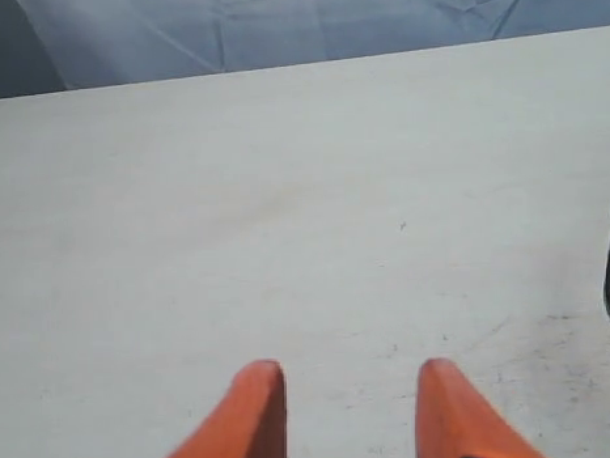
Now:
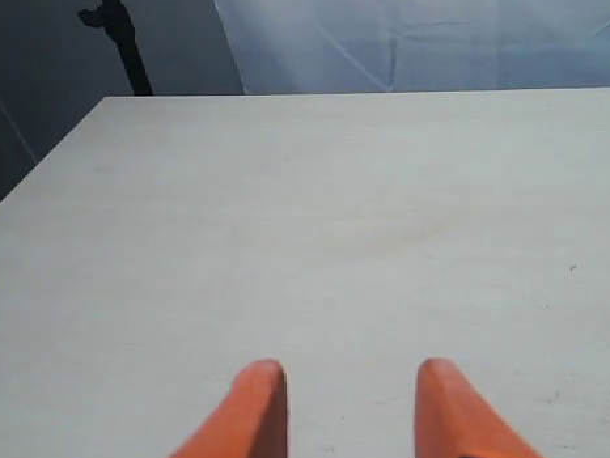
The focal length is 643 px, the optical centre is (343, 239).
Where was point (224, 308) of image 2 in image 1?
[54, 319]
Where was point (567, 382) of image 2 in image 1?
[403, 335]
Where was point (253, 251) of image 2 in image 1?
[82, 255]
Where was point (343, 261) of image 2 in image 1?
[180, 251]
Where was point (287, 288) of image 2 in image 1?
[122, 288]
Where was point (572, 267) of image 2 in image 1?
[402, 225]
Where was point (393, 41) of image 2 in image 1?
[216, 21]
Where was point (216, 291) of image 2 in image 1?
[44, 303]
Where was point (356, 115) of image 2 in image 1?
[184, 101]
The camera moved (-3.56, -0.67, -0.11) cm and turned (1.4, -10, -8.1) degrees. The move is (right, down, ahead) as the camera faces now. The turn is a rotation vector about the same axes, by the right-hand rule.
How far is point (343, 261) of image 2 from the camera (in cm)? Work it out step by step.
Match in image 1: (180, 251)
Lens distortion: small
With the camera's turn undone = (180, 251) rotated by (-1.4, 10, 8.1) degrees = (294, 251)
Shift in x = 294 - 343 = -49 px
Pixels from centre = 294 - 343 = -49 px
Depth = (focal length * move right - pixels from centre * move ahead) / shift = (643 * (-3.56) - (-49) * (-0.11)) / (-49) = (-2289.08 - 5.39) / (-49) = -2294.47 / (-49) = 46.8 cm
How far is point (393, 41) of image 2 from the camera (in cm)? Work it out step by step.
Match in image 1: (216, 21)
Lens distortion: small
With the camera's turn undone = (216, 21) rotated by (-1.4, 10, 8.1) degrees = (360, 34)
Shift in x = 360 - 393 = -33 px
Pixels from centre = 360 - 343 = 17 px
Depth = (focal length * move right - pixels from centre * move ahead) / shift = (643 * (-3.56) - 17 * (-0.11)) / (-33) = (-2289.08 - (-1.87)) / (-33) = -2287.21 / (-33) = 69.3 cm
